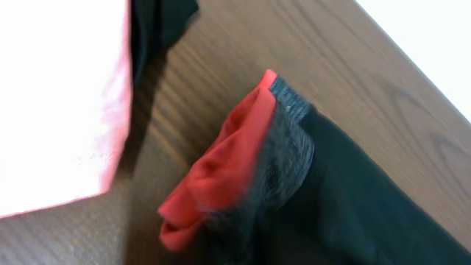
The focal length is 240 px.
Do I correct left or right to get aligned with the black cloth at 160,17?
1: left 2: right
1: left

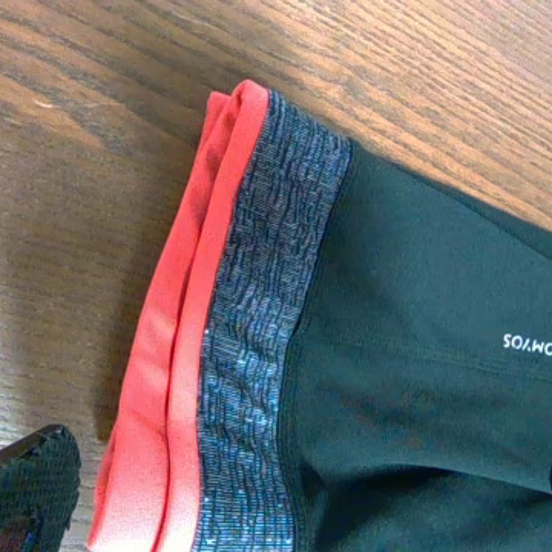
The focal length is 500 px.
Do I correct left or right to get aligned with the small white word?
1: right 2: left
1: right

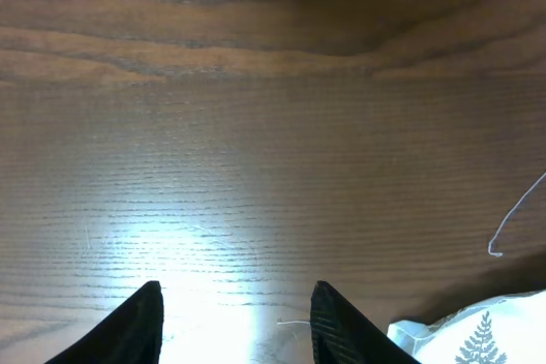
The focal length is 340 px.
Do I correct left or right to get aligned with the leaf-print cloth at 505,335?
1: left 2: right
2: right

